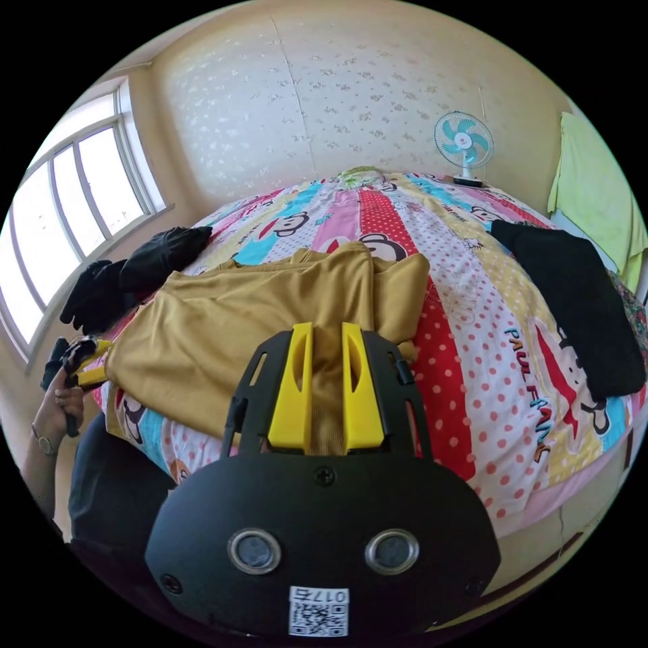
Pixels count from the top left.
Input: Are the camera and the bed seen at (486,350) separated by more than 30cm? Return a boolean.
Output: false
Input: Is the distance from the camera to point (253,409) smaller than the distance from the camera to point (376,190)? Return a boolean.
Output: true
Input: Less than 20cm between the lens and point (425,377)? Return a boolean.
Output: true
